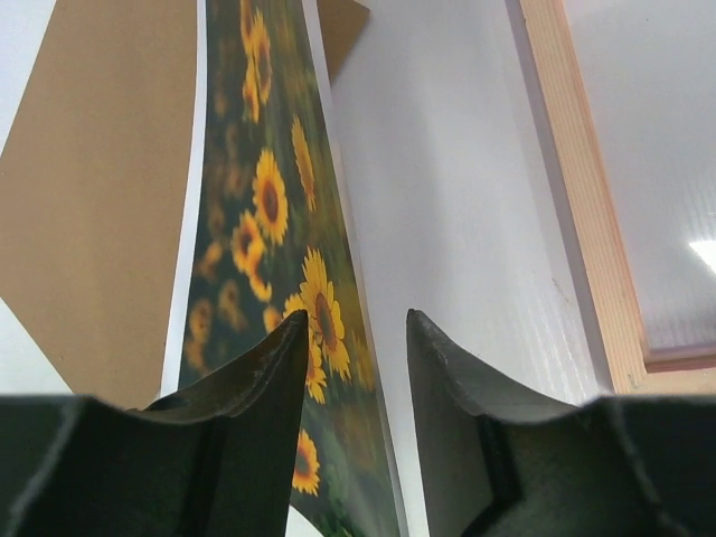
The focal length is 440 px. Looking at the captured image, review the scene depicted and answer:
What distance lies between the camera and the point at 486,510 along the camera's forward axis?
0.06 m

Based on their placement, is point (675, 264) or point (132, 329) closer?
point (675, 264)

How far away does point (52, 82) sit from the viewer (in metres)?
0.41

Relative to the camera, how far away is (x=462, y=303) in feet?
0.83

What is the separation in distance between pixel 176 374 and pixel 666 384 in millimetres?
323

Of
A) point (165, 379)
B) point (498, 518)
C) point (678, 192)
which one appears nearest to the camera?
point (498, 518)

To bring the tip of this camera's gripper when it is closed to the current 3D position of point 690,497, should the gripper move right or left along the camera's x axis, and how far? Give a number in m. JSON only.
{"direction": "right", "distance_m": 0.024}

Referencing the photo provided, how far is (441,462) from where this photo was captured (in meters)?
0.09

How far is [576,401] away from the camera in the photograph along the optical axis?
230 mm

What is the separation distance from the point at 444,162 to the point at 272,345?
18.2 cm

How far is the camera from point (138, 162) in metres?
0.36

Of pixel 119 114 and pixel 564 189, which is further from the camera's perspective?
pixel 119 114

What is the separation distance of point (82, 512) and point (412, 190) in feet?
0.81

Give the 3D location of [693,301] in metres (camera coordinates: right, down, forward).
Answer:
(0.161, 0.019, 0.211)

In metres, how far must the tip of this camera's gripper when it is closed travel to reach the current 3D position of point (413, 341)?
0.03

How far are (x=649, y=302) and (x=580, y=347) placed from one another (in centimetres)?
4.0

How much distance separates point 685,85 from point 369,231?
179 mm

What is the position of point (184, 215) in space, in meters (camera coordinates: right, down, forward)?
(-0.138, -0.038, 0.336)

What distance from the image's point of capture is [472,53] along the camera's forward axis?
0.25m

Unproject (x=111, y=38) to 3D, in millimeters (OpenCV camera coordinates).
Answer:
(-217, -194, 375)

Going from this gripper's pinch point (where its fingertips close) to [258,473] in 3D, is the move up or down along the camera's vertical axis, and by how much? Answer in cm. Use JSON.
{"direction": "down", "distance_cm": 2.1}

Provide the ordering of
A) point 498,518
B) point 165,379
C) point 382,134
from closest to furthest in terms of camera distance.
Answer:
point 498,518 < point 382,134 < point 165,379

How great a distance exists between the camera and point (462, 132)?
25.5 cm

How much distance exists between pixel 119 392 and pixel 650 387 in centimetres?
38.5

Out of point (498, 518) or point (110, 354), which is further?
point (110, 354)

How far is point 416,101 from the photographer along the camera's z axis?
10.46 inches

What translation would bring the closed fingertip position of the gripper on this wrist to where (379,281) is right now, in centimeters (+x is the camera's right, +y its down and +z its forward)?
(1.2, -0.7, 12.5)
